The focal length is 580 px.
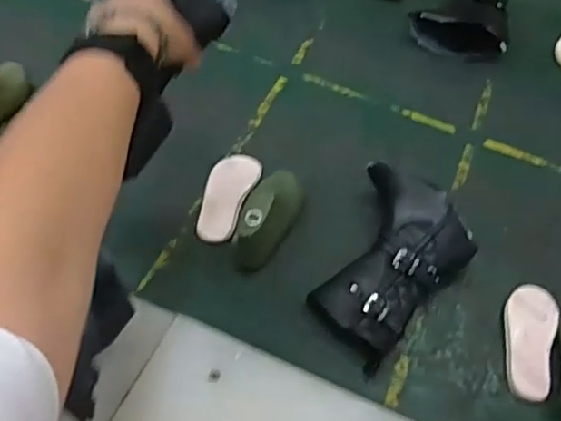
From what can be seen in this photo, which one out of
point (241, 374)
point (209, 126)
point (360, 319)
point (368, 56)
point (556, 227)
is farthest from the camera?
point (368, 56)

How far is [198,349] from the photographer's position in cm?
52.4

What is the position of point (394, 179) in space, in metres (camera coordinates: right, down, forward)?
(0.128, -0.035, 0.655)

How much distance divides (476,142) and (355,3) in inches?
13.17

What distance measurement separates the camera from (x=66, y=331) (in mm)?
257

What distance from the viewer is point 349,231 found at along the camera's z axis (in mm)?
660

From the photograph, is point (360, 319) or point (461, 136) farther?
point (461, 136)

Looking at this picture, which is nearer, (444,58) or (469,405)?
(469,405)

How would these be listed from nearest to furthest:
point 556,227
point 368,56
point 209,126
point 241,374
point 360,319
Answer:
point 241,374, point 360,319, point 556,227, point 209,126, point 368,56

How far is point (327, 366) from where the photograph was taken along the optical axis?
1.888 feet

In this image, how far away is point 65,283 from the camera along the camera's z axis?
26.6 cm

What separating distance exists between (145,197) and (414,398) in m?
0.380

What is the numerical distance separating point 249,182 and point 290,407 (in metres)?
0.274

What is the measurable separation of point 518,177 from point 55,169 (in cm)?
62.6

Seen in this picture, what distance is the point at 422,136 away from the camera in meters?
0.758

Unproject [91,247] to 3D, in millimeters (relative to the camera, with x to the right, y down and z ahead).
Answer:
(-96, 19, 294)

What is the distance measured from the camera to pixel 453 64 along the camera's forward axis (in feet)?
2.859

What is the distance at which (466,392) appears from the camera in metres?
0.567

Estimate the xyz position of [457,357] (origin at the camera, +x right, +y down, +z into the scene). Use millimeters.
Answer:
(180, 148, 589)

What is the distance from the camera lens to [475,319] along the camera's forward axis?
24.28 inches

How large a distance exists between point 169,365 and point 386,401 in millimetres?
208

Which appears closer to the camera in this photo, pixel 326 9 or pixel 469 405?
pixel 469 405

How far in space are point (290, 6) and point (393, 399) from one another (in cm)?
63.1
